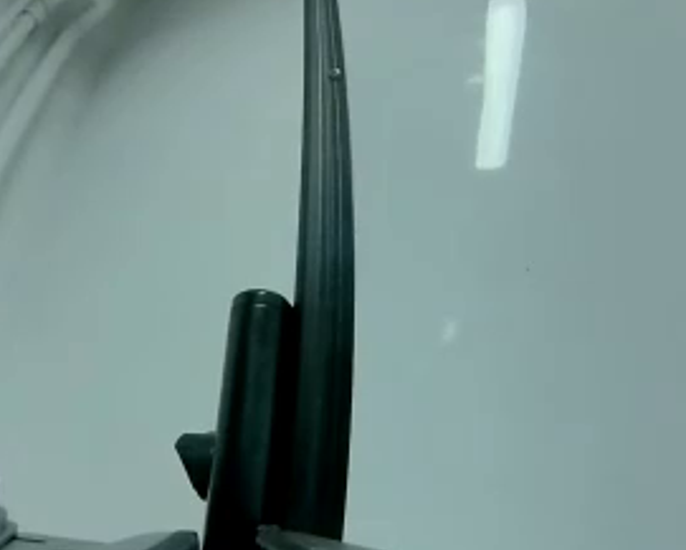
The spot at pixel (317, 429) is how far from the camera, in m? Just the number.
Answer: 0.108
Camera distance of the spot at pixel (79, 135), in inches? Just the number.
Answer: 45.7
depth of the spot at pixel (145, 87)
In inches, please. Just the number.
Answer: 45.0
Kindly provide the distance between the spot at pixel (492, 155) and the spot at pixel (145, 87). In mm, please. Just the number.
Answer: 1106
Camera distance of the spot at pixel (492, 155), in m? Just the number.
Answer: 0.650
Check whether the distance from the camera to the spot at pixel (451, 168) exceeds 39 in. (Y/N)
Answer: N
